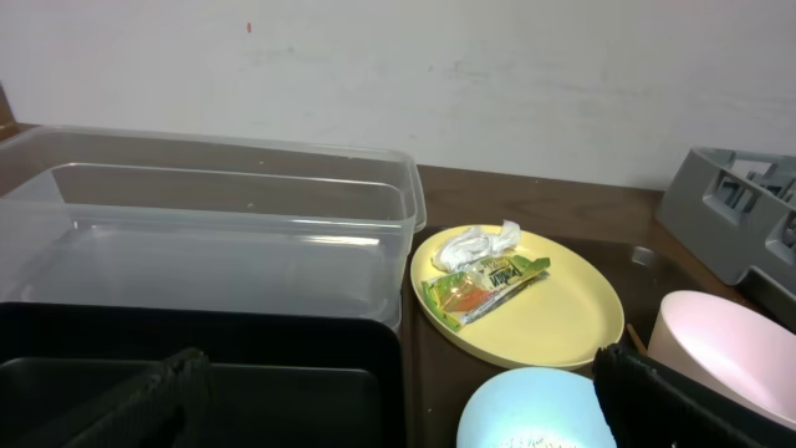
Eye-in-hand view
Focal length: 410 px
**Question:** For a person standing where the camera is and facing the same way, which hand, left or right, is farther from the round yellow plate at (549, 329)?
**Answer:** left

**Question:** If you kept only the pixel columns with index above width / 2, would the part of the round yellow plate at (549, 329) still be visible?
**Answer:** yes

